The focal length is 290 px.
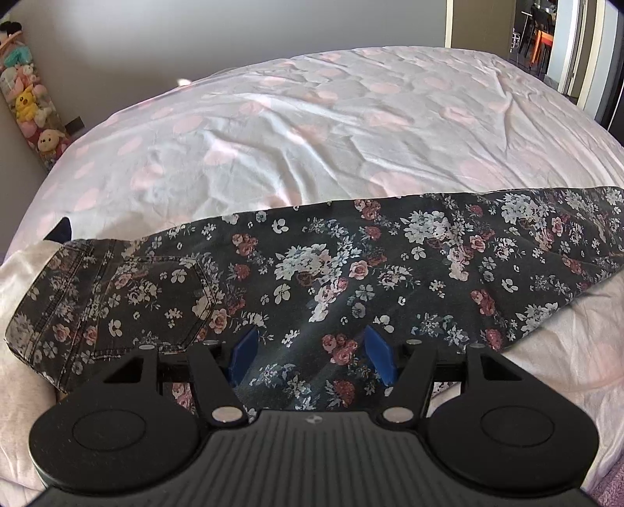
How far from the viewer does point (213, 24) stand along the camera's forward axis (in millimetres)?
1121

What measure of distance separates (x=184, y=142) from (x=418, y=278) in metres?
0.480

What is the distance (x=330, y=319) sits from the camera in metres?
0.242

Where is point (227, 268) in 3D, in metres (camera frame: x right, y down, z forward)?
(-0.090, 0.010, 0.294)

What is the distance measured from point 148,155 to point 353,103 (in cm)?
42.3

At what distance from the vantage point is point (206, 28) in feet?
3.705

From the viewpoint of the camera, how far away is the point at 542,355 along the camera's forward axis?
0.707ft

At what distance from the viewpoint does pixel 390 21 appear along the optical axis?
1.215 meters

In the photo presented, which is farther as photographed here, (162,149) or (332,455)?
(162,149)

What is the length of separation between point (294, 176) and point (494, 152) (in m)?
0.338

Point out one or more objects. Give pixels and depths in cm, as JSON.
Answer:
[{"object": "bed", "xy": [312, 129], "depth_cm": 46.3}]

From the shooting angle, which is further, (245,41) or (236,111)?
(245,41)

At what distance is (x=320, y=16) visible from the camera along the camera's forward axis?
1188 millimetres

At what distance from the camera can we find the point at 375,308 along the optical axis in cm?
24.5

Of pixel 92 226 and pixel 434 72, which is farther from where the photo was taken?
pixel 434 72

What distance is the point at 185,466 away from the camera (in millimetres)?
41

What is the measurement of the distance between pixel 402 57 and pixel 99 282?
97.8cm

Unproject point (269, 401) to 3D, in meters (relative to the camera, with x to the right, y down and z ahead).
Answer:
(-0.034, 0.112, 0.209)
